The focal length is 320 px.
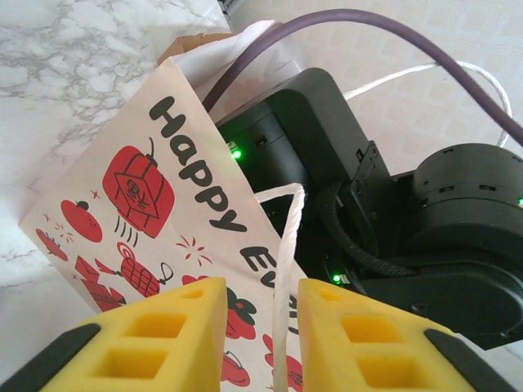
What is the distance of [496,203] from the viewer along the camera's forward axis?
0.121 metres

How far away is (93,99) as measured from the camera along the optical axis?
1.244 ft

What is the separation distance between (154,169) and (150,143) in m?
0.013

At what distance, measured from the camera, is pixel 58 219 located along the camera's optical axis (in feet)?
0.795

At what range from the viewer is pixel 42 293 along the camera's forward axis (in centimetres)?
28.8

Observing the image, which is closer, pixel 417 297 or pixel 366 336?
pixel 366 336

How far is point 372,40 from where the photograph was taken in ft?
1.767

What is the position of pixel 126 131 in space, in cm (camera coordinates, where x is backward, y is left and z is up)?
(-15.2, 6.4, 3.0)

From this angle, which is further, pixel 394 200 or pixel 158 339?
pixel 394 200

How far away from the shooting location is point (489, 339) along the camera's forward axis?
134 millimetres

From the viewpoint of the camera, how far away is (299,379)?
194 millimetres

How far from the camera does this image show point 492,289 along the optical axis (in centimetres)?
11.0

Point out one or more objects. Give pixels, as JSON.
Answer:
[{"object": "white rope handle", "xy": [287, 245]}]

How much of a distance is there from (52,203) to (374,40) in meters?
0.531

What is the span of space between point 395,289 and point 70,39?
443mm

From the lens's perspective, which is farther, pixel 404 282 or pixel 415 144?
pixel 415 144

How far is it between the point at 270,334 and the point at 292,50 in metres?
0.177

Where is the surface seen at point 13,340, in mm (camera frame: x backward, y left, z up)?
(-265, 206, -122)
